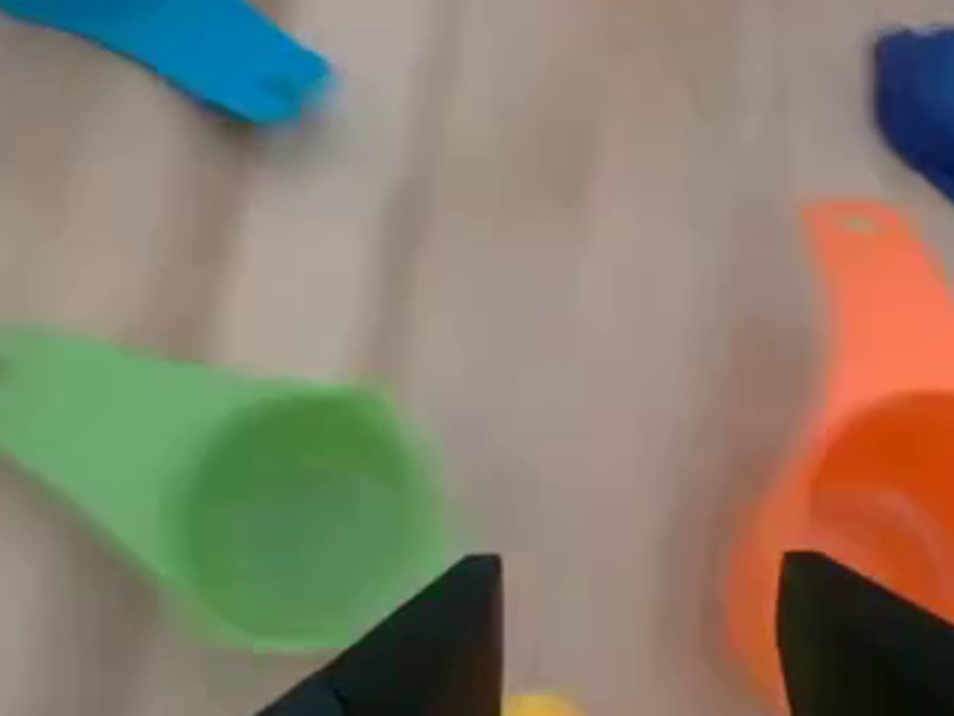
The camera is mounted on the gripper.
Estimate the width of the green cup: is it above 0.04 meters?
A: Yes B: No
A
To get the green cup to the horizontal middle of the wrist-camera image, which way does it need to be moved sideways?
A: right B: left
A
